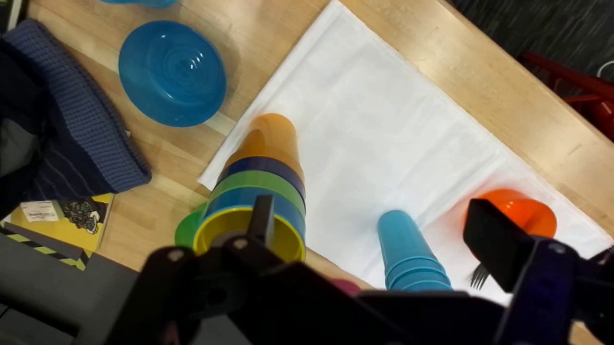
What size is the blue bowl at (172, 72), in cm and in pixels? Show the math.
Physical size ≈ 11.9 cm
Edges: (137, 108), (206, 39)
Size in the image = √((206 − 137)² + (108 − 39)²) = 98 px
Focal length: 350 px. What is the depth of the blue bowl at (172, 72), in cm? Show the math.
Depth = focal length × physical size / size in the image = 350 × 11.9 / 98 = 42.5 cm
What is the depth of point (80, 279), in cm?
213.7
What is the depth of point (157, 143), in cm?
49.5
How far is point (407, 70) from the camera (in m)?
0.437
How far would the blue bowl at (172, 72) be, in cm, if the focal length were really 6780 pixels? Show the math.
Depth = focal length × physical size / size in the image = 6780 × 11.9 / 98 = 823.3 cm
